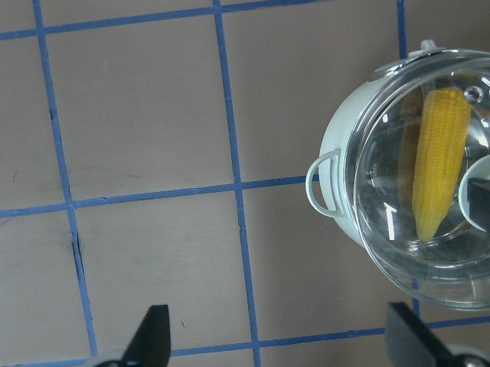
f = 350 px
### Which way is the corn at column 446, row 112 from the gripper, left or right? Reply in plain English.
The corn at column 446, row 112 is positioned to the gripper's right.

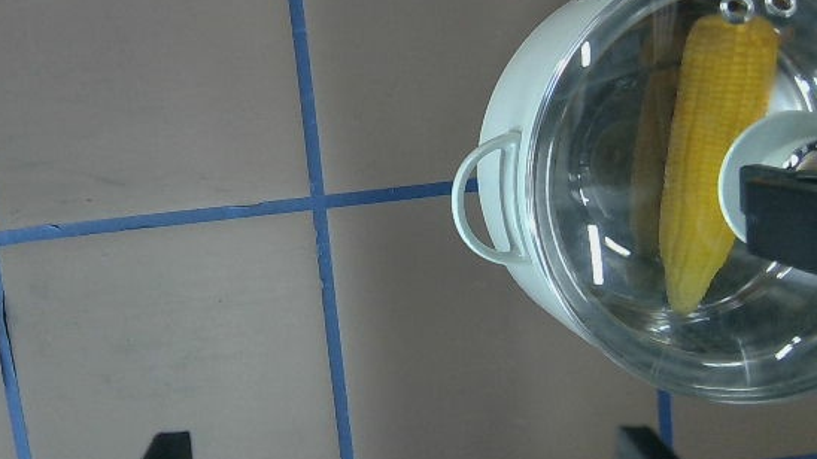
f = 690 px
### Which way is the pot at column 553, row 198 from the gripper, left or right? Reply in plain English.
The pot is positioned to the gripper's right.

